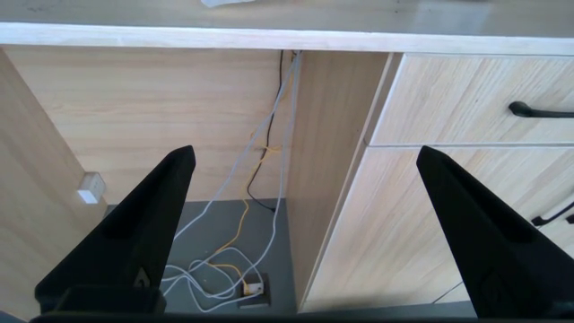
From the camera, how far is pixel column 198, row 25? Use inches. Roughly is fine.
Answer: 10
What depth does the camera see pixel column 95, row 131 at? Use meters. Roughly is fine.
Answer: 0.92
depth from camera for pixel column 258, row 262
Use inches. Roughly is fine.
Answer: 43
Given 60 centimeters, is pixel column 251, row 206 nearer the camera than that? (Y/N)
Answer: N
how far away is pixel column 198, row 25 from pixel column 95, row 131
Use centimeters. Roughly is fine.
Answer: 85
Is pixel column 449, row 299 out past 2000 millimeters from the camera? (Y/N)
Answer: N
